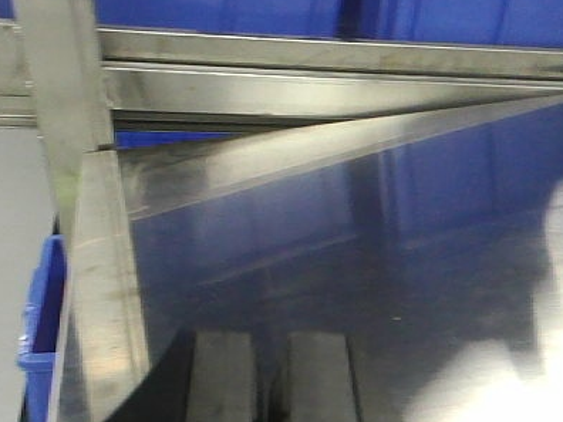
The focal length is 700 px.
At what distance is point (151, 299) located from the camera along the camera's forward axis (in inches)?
16.12

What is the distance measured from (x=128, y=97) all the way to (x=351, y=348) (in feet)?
1.905

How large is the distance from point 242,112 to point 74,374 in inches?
15.31

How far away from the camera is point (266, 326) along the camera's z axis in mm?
376

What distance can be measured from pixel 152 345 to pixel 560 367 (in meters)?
0.202

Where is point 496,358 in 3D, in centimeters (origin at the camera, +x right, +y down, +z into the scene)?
(10.4, 7.2, 34.7)

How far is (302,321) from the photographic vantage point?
0.378 metres

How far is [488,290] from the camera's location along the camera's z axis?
1.330 feet

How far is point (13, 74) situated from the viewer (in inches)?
25.52

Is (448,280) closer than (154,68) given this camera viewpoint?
Yes

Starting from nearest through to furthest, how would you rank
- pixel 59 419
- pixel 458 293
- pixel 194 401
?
1. pixel 194 401
2. pixel 59 419
3. pixel 458 293

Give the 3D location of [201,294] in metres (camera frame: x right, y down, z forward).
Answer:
(-0.047, 0.049, 0.409)

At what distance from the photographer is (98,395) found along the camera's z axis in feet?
1.093

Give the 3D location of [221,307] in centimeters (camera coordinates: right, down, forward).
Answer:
(-3.4, 5.5, 39.4)

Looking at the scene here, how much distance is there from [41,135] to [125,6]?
0.567 ft

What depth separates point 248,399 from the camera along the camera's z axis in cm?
9.1

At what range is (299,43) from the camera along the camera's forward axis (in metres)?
0.704

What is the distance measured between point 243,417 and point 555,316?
0.334 meters

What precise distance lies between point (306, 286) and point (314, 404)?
0.324 m

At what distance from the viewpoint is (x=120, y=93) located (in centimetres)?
64.6

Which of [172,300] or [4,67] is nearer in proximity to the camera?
[172,300]

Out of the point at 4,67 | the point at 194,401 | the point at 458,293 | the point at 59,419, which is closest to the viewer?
the point at 194,401

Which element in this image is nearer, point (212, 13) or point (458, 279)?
point (458, 279)
